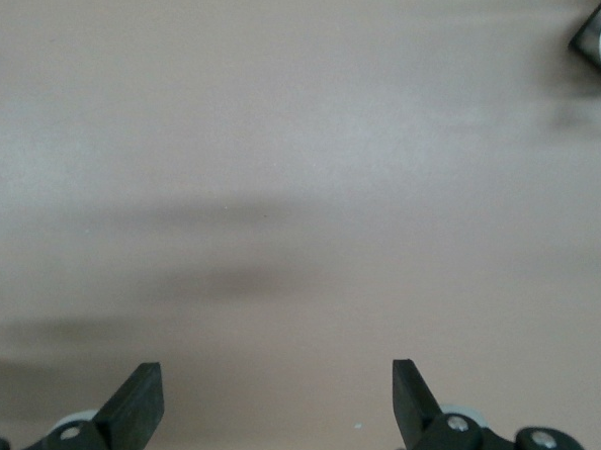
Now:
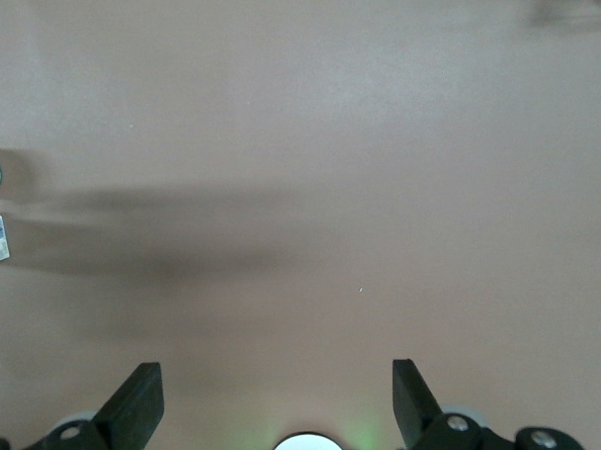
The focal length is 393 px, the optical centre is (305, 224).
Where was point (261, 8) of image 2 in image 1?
[244, 99]
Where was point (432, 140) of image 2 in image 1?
[440, 251]
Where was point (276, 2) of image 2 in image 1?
[262, 93]
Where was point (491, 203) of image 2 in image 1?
[508, 324]
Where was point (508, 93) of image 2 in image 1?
[527, 201]
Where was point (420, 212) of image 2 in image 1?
[425, 333]
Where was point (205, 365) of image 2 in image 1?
out of view
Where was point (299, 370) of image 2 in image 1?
out of view
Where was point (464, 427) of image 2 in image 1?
on the gripper
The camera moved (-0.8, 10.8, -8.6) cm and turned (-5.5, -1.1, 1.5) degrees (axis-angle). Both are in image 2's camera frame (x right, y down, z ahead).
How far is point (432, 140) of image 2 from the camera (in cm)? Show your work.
Same point in image 1: (440, 251)
Lens distortion: small
With the camera's turn undone = (440, 251) rotated by (5.5, 1.1, -1.5) degrees = (448, 210)
Parallax in y = 210 − 140 = 70 px
Pixels from centre = 210 − 224 = -14 px
Depth = (focal length × move down − pixels from centre × move ahead) ÷ parallax = (393 × 10.8 − (-14) × (-8.6)) ÷ 70 = (4244.4 − 120.4) ÷ 70 = 4124 ÷ 70 = 58.9 cm
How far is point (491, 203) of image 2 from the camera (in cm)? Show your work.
Same point in image 1: (508, 324)
Lens distortion: small
With the camera's turn undone = (508, 324) rotated by (5.5, 1.1, -1.5) degrees = (516, 280)
Parallax in y = 280 − 203 = 77 px
Pixels from centre = 280 − 224 = 56 px
Depth = (focal length × move down − pixels from centre × move ahead) ÷ parallax = (393 × 10.8 − 56 × (-8.6)) ÷ 77 = (4244.4 − (-481.6)) ÷ 77 = 4726 ÷ 77 = 61.4 cm
